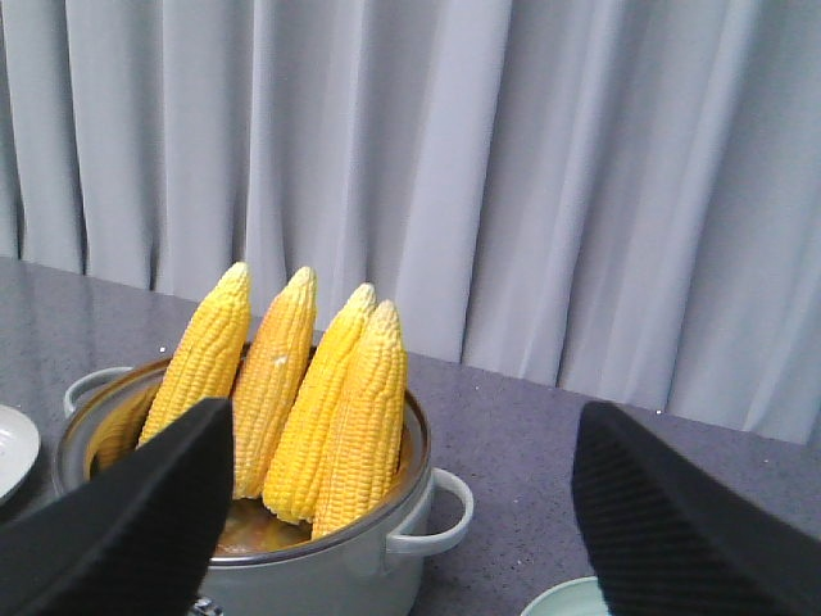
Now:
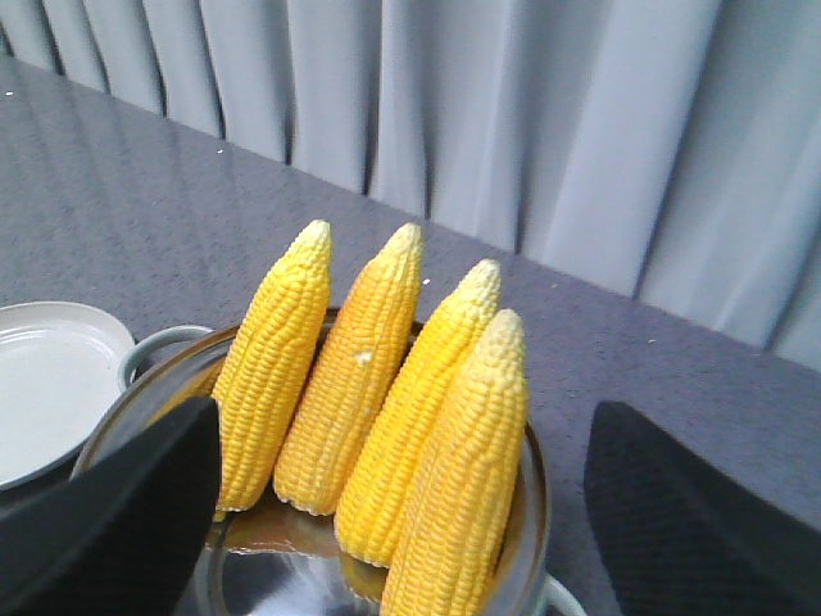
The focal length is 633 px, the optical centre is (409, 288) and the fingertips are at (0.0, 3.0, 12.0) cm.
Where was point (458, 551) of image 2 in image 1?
[370, 463]
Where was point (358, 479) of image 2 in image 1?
[282, 451]
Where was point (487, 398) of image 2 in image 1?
[380, 354]
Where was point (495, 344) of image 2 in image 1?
[381, 320]
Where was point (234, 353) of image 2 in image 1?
[174, 367]
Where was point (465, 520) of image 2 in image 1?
[373, 439]
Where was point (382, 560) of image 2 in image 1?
[307, 509]
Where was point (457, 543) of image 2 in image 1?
[369, 457]
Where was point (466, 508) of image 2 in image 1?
[373, 430]
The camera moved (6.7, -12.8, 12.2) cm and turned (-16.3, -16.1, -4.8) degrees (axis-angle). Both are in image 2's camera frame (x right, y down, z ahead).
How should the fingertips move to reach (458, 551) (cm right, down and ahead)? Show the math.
In image 1: (370, 463)
Lens distortion: small
Without the rotation = (370, 463) rotated by (16.3, 16.1, 4.8) degrees = (542, 283)
Shift in y = 283 - 551 = -268 px
Pixels from centre = 283 - 288 = -5 px
Depth = (focal length * move down - pixels from centre * move ahead) / shift = (633 * (-12.8) - (-5) * 12.2) / (-268) = (-8102.4 - (-61)) / (-268) = -8041.4 / (-268) = 30.0 cm
Right of the camera = (x - centre x) * depth / focal length = (458 - 409) * 30.0 / 633 = 2.3 cm
Down from the camera = (y - centre y) * depth / focal length = (551 - 288) * 30.0 / 633 = 12.5 cm
From the fingertips = (right, down, depth) - fingertips = (2.3, 12.5, 30.0) - (0.0, 3.0, 12.0) = (2.3, 9.5, 18.0) cm
Would closing now pinch that exact spot? no
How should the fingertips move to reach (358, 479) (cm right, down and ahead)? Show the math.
In image 1: (282, 451)
Lens distortion: small
Without the rotation = (282, 451) rotated by (16.3, 16.1, 4.8) degrees = (459, 262)
Shift in y = 262 - 479 = -217 px
Pixels from centre = 262 - 288 = -26 px
Depth = (focal length * move down - pixels from centre * move ahead) / shift = (633 * (-12.8) - (-26) * 12.2) / (-217) = (-8102.4 - (-317.2)) / (-217) = -7785.2 / (-217) = 35.9 cm
Right of the camera = (x - centre x) * depth / focal length = (358 - 409) * 35.9 / 633 = -2.9 cm
Down from the camera = (y - centre y) * depth / focal length = (479 - 288) * 35.9 / 633 = 10.8 cm
From the fingertips = (right, down, depth) - fingertips = (-2.9, 10.8, 35.9) - (0.0, 3.0, 12.0) = (-2.9, 7.8, 23.9) cm
Would closing now pinch that exact spot? no
